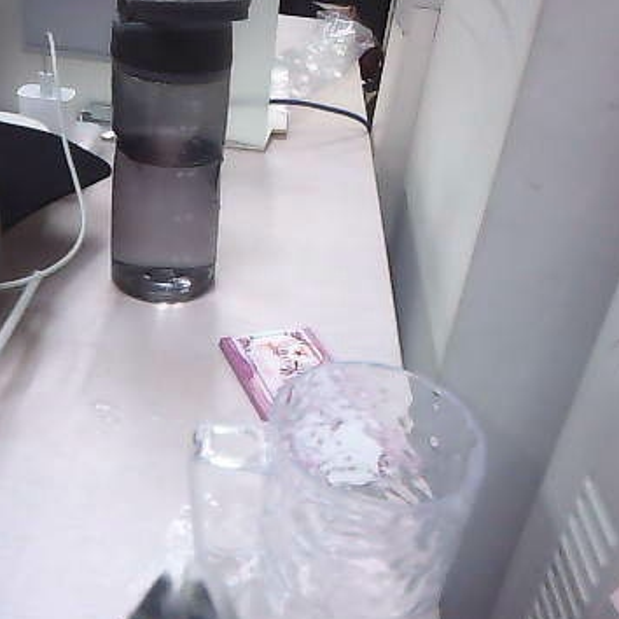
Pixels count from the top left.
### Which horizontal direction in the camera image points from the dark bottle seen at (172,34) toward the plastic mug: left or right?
right

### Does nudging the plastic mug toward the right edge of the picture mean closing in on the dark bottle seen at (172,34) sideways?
no

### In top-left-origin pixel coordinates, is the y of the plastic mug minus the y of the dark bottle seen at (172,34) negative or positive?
positive

